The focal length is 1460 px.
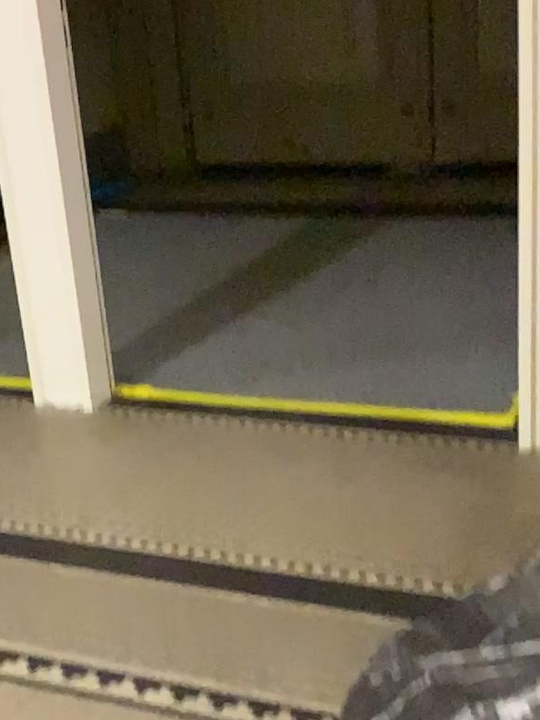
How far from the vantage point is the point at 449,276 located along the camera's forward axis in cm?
481

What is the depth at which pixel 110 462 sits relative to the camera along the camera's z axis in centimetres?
356

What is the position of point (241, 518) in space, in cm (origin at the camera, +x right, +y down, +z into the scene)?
(-6, 35, 320)

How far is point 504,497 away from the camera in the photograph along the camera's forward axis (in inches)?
125

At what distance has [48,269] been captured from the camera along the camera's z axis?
3941 mm

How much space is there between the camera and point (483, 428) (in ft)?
11.6

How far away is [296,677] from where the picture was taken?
2.54 meters

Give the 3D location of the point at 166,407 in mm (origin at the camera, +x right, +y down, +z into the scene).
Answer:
(-275, 127, 3877)

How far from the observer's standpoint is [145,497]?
3350 millimetres

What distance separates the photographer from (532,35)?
3.17 m

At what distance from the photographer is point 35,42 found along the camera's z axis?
3.81 metres
